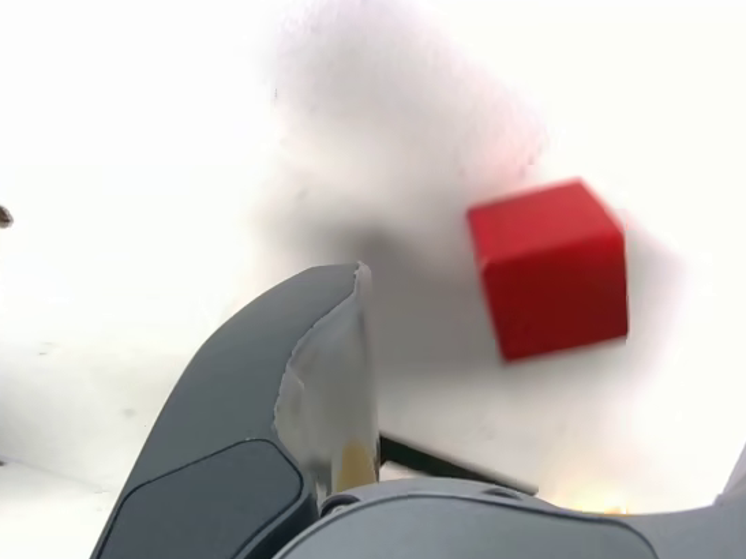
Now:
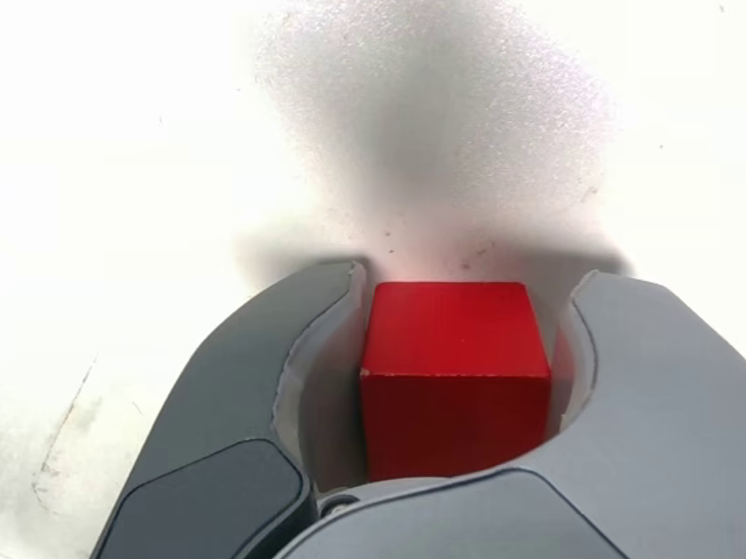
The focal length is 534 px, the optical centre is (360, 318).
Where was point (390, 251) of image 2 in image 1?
[461, 171]
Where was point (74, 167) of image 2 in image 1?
[207, 148]
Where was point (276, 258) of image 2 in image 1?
[370, 194]
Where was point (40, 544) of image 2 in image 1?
hidden
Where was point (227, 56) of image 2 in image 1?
[322, 38]
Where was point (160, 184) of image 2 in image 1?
[275, 150]
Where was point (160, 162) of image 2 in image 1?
[274, 132]
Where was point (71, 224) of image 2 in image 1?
[206, 196]
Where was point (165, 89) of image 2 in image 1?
[276, 72]
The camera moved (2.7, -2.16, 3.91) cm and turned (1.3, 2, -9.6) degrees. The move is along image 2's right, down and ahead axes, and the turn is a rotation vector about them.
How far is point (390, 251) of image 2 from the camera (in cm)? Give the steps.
Same point in image 1: (461, 171)
Lens distortion: small
Corrected for the turn = (461, 171) rotated by (-1.3, -2, 9.6) degrees = (463, 202)
Shift in x = 463 - 390 = 73 px
Pixels from centre = 463 - 360 = 103 px
Depth = (focal length * move right - pixels from centre * move ahead) / shift = (534 * 2.7 - 103 * 3.91) / 73 = (1441.8 - 402.73) / 73 = 1039.07 / 73 = 14.2 cm
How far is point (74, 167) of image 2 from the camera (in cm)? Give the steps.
Same point in image 1: (207, 148)
Lens distortion: small
Corrected for the turn = (207, 148) rotated by (-1.3, -2, 9.6) degrees = (218, 135)
Shift in x = 218 - 74 = 144 px
Pixels from centre = 218 - 360 = -142 px
Depth = (focal length * move right - pixels from centre * move ahead) / shift = (534 * 2.7 - (-142) * 3.91) / 144 = (1441.8 - (-555.22)) / 144 = 1997.02 / 144 = 13.9 cm
